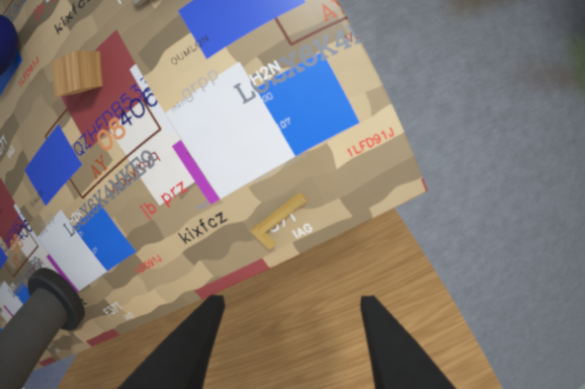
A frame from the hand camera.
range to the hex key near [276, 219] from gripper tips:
96 mm
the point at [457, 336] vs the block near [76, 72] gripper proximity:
the block near [76, 72]
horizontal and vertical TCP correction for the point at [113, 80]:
149 mm left, then 126 mm up
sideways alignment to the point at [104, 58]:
157 mm left
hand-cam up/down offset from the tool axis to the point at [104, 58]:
147 mm up
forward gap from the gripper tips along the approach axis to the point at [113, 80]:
98 mm
